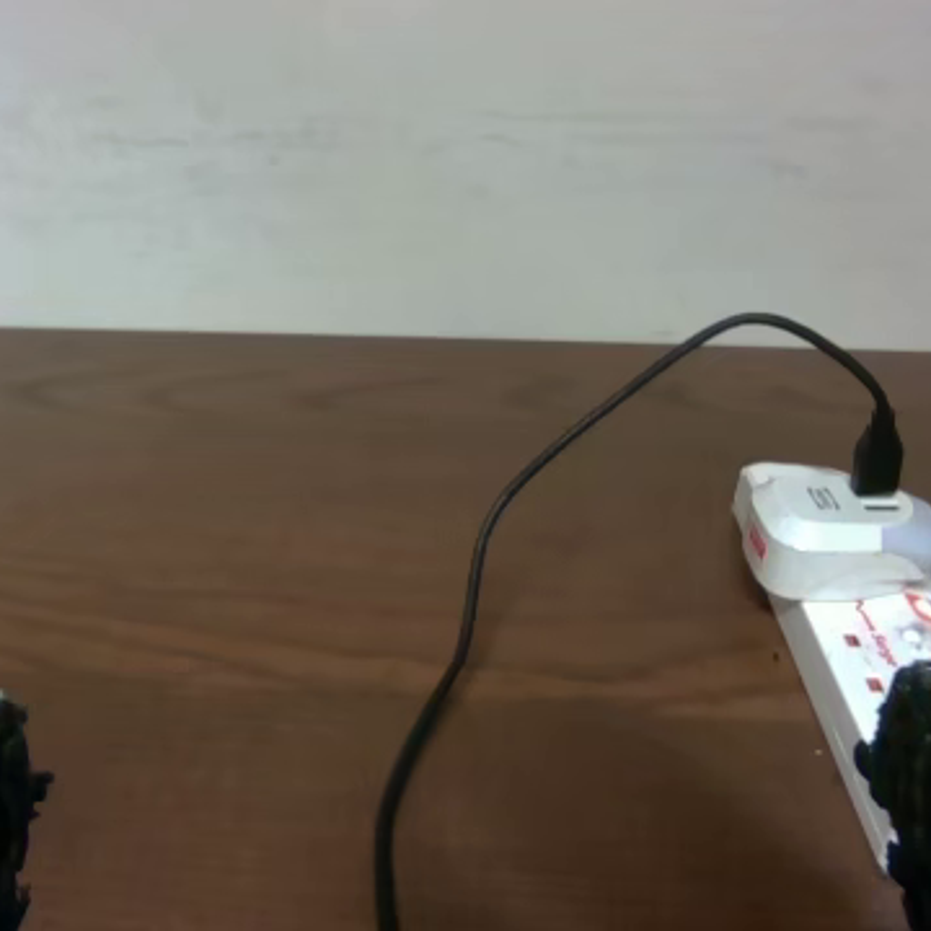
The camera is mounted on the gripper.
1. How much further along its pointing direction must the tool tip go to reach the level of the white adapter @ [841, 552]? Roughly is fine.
~20 centimetres
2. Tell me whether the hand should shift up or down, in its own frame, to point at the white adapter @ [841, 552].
down
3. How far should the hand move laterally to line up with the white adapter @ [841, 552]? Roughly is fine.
right: 15 centimetres
